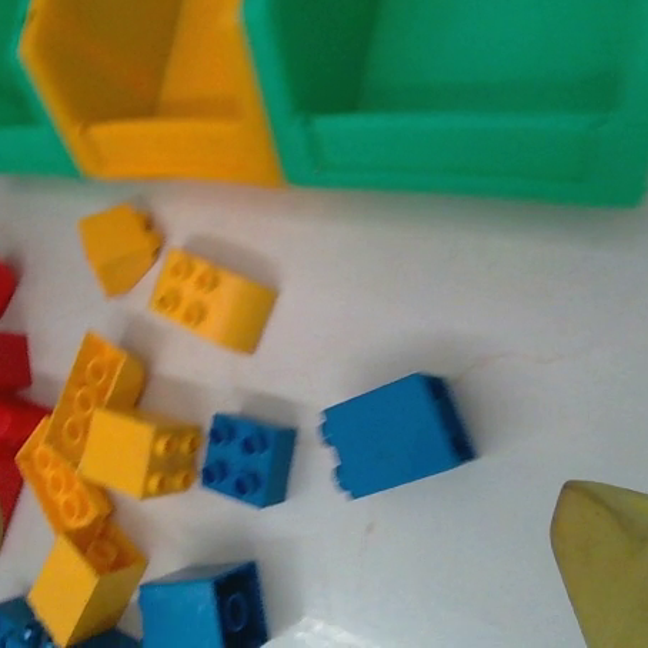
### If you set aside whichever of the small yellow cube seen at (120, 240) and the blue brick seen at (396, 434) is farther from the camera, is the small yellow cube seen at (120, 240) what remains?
no

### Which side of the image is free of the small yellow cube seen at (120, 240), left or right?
right

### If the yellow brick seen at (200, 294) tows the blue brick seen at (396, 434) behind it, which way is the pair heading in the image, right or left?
left

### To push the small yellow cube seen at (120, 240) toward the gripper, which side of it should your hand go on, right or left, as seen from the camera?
left

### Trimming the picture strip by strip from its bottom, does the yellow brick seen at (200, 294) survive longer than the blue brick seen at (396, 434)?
yes

